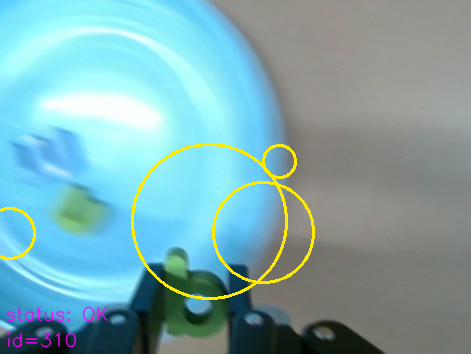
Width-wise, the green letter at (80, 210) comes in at 1.1 inches.
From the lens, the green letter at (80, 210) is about 8.8 inches away.
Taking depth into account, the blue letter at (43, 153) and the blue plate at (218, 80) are 4.1 inches apart.
